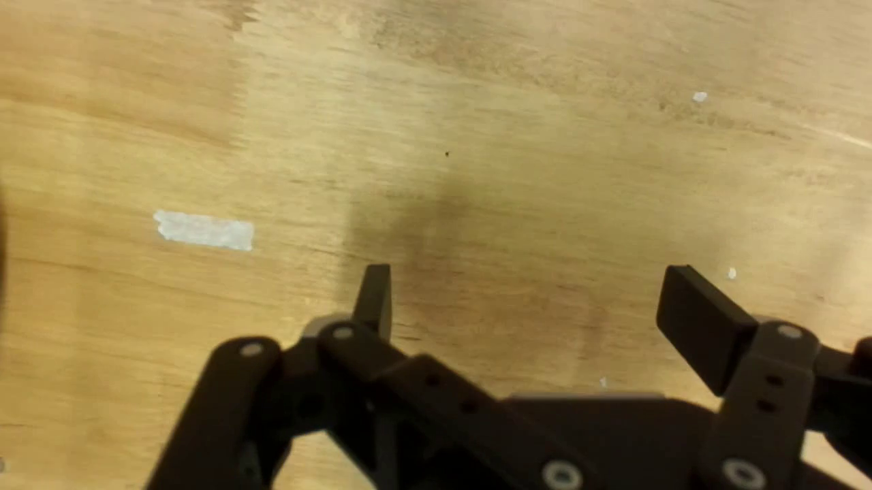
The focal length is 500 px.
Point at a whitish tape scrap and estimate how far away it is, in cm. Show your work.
Location: (192, 229)
Opposite edges: (159, 224), (252, 237)
Apparent size = sqrt((252 - 159)^2 + (237 - 224)^2) = 94 px
True size ≈ 3.9 cm
Depth = focal length * true size / apparent size = 500 * 3.9 / 94 = 20.7 cm
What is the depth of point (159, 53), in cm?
19.2
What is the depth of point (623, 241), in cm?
21.4
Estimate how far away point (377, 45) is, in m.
0.19
